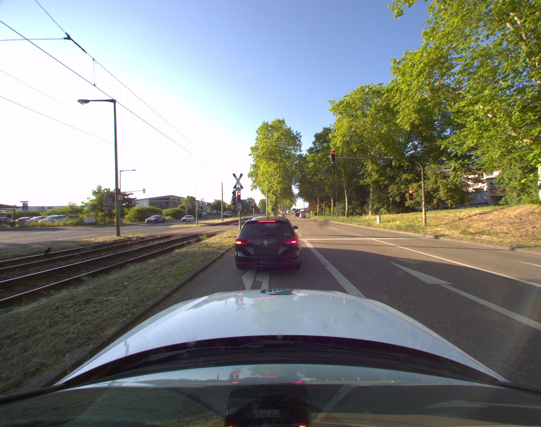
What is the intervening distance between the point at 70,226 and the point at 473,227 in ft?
159

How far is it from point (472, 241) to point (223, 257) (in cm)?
1144

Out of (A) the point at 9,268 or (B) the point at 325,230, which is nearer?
(A) the point at 9,268

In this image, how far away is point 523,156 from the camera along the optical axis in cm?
1353

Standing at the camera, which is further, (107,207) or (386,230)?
(107,207)

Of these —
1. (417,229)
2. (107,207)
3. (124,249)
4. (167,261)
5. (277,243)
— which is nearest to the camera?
(277,243)

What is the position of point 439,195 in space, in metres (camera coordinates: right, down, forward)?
(19.59, -2.00, 24.07)

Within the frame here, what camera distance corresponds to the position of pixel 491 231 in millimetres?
10729

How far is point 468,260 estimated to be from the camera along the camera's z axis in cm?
618

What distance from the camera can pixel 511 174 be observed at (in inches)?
763

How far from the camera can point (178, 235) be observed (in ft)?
50.2

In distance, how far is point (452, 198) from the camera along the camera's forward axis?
27.2 meters

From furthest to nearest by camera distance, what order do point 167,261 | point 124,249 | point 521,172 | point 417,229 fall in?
1. point 521,172
2. point 417,229
3. point 124,249
4. point 167,261

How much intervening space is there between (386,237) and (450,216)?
8.15 m

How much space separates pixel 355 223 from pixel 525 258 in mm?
18417

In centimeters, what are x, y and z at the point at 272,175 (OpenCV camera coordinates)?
(-26, -653, 3621)

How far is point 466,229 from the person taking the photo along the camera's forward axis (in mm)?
12091

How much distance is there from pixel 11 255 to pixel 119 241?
5.08m

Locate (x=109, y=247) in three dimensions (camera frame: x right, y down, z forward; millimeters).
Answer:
(-8932, 1878, 10999)

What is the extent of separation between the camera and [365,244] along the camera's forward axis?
9780 mm

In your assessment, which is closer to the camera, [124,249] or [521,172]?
[124,249]

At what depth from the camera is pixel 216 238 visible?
445 inches

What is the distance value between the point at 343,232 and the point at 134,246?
43.7 ft
